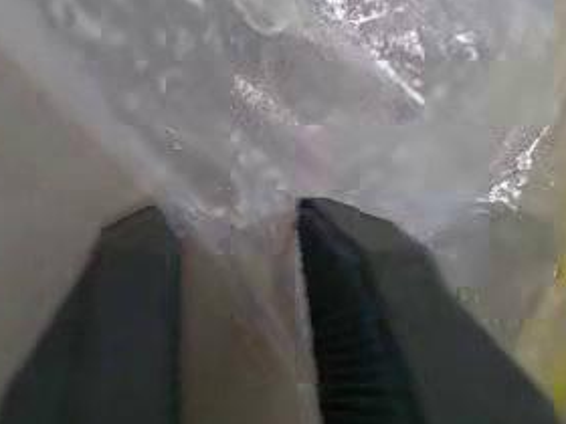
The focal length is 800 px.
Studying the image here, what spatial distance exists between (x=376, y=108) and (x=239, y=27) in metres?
0.03

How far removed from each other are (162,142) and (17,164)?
19 mm

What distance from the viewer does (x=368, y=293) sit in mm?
76

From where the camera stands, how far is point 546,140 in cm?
13.8

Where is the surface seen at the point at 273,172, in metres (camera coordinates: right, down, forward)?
(-0.001, -0.005, 0.108)

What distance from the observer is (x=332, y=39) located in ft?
0.41

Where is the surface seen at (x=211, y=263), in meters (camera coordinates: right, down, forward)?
(-0.009, 0.006, 0.099)

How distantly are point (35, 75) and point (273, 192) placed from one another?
0.113ft

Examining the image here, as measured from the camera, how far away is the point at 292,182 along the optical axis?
0.11 m

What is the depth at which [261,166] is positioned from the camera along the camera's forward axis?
107 millimetres

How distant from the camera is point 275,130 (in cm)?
11.1

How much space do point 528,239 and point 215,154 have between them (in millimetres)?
51

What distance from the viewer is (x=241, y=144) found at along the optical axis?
107 millimetres

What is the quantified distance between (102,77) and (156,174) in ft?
0.05

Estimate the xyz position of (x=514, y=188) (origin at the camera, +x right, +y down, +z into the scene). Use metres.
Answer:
(0.035, -0.004, 0.129)

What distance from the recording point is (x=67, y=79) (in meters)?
0.10

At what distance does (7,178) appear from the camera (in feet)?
0.32
